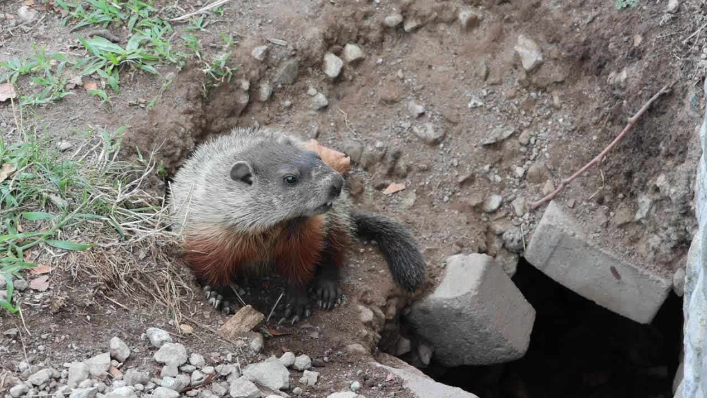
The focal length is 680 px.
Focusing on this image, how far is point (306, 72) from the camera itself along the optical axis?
17.5ft

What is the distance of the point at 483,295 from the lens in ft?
15.1

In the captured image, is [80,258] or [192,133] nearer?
[80,258]

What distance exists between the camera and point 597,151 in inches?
195

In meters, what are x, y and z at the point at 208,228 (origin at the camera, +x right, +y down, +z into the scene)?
(-0.92, 0.19, 4.35)

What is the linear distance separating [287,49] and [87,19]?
1448 millimetres

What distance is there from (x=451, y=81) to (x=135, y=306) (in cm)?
302

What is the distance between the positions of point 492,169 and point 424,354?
149cm

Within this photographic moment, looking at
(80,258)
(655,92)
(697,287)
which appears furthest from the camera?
(655,92)

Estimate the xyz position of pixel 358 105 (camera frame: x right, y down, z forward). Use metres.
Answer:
(0.04, -0.74, 5.41)

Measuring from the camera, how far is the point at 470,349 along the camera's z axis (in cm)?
479

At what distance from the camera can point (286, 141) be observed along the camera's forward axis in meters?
4.46

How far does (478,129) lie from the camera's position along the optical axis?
5.29 meters

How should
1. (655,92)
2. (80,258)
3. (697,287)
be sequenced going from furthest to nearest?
(655,92)
(80,258)
(697,287)

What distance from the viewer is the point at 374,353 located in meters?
4.36

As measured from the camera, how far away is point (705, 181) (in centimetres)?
322

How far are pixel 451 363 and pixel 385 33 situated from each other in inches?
104

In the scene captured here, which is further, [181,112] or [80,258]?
[181,112]

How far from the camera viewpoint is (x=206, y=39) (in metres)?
5.05

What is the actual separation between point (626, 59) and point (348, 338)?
2.70m

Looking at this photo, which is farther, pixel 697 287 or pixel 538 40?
pixel 538 40

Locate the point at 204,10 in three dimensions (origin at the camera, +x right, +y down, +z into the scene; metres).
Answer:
(-1.13, -1.43, 5.18)

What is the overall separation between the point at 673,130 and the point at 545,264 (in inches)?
49.3
